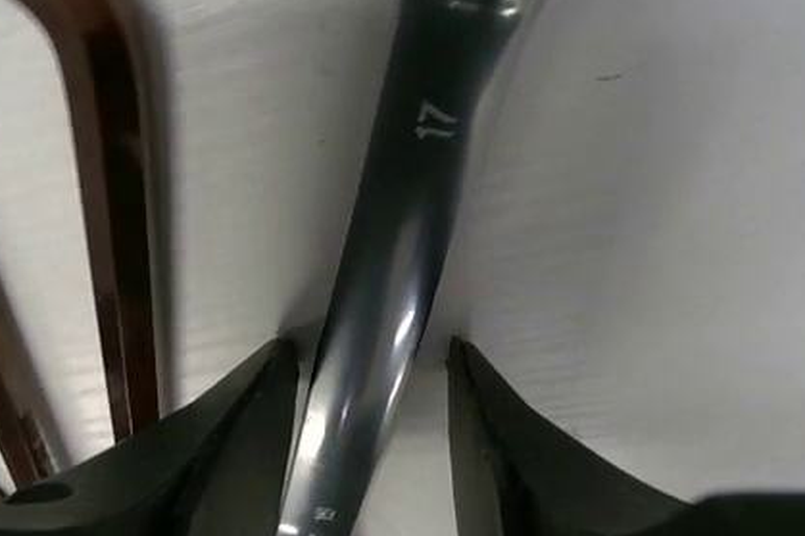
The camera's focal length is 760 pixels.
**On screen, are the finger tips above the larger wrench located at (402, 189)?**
no

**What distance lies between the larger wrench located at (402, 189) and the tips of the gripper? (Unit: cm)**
4.6 cm

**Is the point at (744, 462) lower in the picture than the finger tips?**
yes

